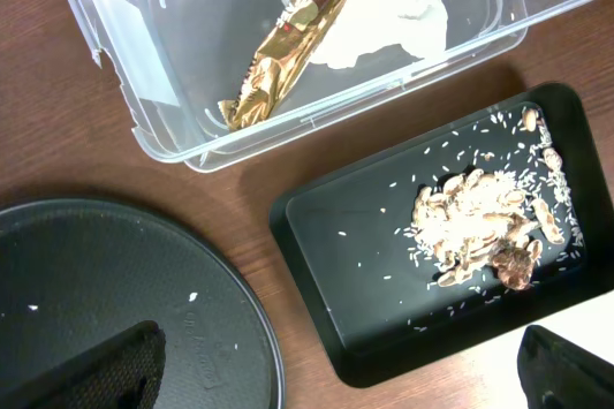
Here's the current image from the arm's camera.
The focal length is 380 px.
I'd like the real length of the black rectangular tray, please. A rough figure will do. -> 274 millimetres
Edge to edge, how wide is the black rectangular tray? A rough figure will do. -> 189 millimetres
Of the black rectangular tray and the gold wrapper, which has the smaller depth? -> The gold wrapper
